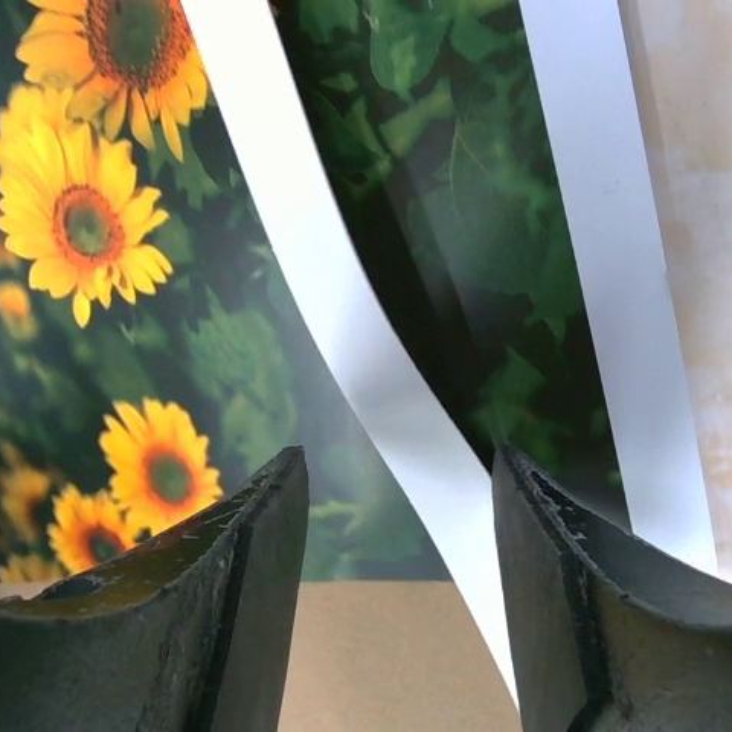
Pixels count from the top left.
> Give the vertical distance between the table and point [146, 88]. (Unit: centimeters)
0.0 centimeters
